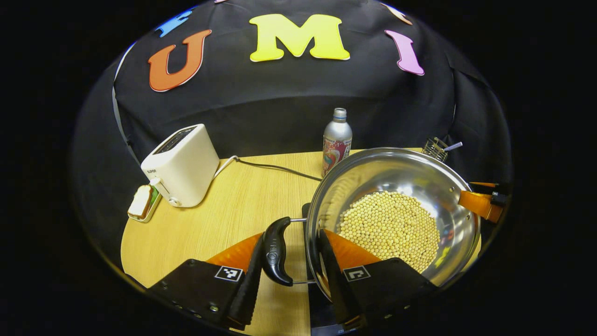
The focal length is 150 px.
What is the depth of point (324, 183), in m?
0.161
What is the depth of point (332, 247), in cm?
10.1
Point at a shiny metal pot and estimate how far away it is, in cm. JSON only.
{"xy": [396, 172], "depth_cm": 20.1}
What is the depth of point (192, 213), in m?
0.280
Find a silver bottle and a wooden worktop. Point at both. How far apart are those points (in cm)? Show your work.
Silver bottle: at (336, 139), depth ≈ 27.4 cm
Wooden worktop: at (243, 205), depth ≈ 30.6 cm
Gap across the image ≈ 25.0 cm
Depth gap = 30.6 − 27.4 = 3.2 cm
Total distance = √(gap across the image² + depth gap²) = √(25.0² + 3.2²) = 25.2 cm
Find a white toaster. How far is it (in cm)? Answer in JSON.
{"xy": [181, 163], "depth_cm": 24.4}
